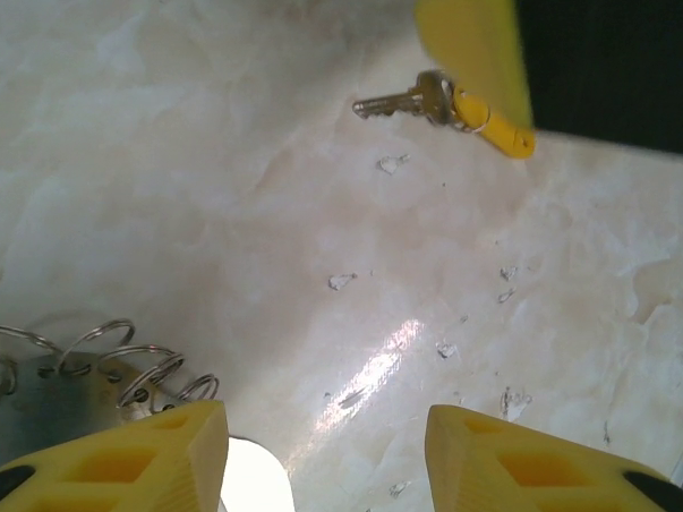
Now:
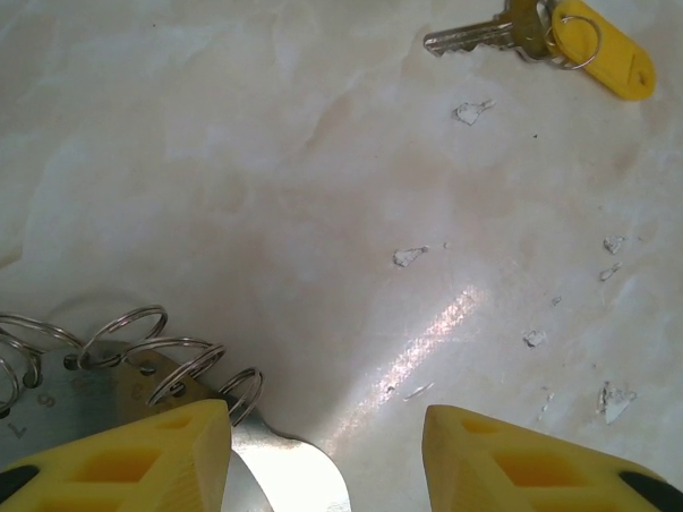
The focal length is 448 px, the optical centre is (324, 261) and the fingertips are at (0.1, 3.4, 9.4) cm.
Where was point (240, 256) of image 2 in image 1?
[198, 279]
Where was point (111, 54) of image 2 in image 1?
[91, 108]
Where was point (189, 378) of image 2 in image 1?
[152, 385]
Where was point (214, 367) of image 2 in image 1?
[174, 374]
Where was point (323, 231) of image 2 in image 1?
[269, 259]
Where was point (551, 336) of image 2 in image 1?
[460, 349]
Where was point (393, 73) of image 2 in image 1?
[328, 131]
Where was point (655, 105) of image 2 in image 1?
[536, 163]
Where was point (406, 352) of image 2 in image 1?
[339, 363]
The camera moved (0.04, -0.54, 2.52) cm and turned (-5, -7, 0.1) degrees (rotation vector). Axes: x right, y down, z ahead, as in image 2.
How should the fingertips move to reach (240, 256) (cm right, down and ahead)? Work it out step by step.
Match in image 1: (198, 279)
Lens distortion: small
With the camera's turn undone = (198, 279) rotated by (5, 7, -0.1) degrees = (255, 240)
Disparity in y = 240 - 256 = -16 px
Pixels from centre = 240 - 261 = -21 px
Depth = (focal length * move down - pixels from centre * move ahead) / disparity = (448 * (-0.54) - (-21) * 2.52) / (-16) = (-241.92 - (-52.92)) / (-16) = -189 / (-16) = 11.8 cm
Right of the camera = (x - centre x) * depth / focal length = (240 - 324) * 11.8 / 448 = -2.2 cm
Down from the camera = (y - centre y) * depth / focal length = (256 - 261) * 11.8 / 448 = -0.1 cm
From the fingertips = (right, down, depth) - fingertips = (-2.2, -0.1, 11.8) - (0.1, 3.4, 9.4) = (-2.3, -3.5, 2.4) cm
Between the fingers? no
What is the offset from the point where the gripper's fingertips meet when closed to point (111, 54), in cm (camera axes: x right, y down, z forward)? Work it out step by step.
Match in image 1: (91, 108)
Lens distortion: small
With the camera's turn undone = (91, 108) rotated by (5, 7, -0.1) degrees = (150, 73)
Disparity in x = 150 - 111 = 39 px
Pixels from centre = 150 - 324 = -174 px
Depth = (focal length * move right - pixels from centre * move ahead) / disparity = (448 * 0.04 - (-174) * 2.52) / 39 = (17.92 - (-438.48)) / 39 = 456.4 / 39 = 11.7 cm
Right of the camera = (x - centre x) * depth / focal length = (111 - 324) * 11.7 / 448 = -5.6 cm
Down from the camera = (y - centre y) * depth / focal length = (54 - 261) * 11.7 / 448 = -5.4 cm
From the fingertips = (right, down, depth) - fingertips = (-5.6, -5.4, 11.7) - (0.1, 3.4, 9.4) = (-5.7, -8.8, 2.3) cm
Between the fingers? no
